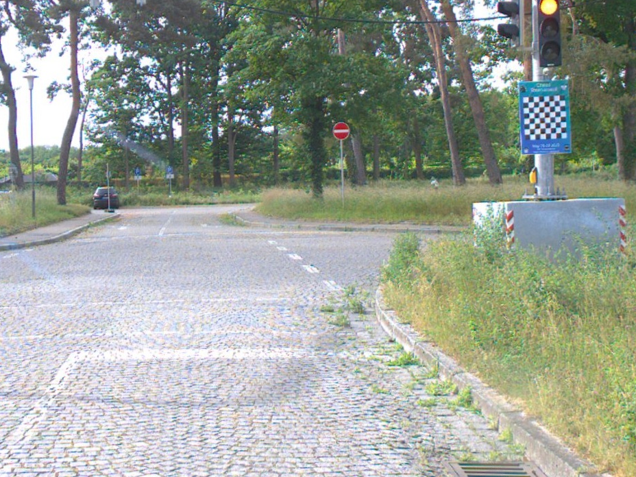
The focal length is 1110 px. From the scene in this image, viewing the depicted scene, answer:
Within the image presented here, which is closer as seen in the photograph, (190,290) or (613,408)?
(613,408)

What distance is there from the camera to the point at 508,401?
7656mm

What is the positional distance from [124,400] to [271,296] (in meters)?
6.96

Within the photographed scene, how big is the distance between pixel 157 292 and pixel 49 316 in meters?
2.91

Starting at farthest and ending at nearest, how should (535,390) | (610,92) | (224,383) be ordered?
(610,92)
(224,383)
(535,390)

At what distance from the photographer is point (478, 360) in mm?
8912

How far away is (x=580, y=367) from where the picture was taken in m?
7.71

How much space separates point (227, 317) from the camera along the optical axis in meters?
12.5

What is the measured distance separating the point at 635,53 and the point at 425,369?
35.9 m

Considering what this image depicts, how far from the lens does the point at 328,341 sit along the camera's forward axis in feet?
36.0

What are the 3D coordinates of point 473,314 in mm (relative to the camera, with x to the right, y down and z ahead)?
(1367, 641, 10029)

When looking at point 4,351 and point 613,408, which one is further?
point 4,351

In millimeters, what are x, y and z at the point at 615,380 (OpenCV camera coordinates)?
(1859, 841, 7186)

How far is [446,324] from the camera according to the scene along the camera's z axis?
33.4 feet

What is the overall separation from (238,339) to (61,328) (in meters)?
2.13

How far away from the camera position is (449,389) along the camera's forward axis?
8.57 m

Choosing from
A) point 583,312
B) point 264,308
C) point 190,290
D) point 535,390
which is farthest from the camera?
point 190,290

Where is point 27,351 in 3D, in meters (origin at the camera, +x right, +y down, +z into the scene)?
(-2.72, 1.01, 10.25)

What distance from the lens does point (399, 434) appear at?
698cm

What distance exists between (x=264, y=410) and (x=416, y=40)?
70.4 meters

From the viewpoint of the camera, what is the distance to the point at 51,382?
8.61 metres

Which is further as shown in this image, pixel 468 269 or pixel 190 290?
pixel 190 290

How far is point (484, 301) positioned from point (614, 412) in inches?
136
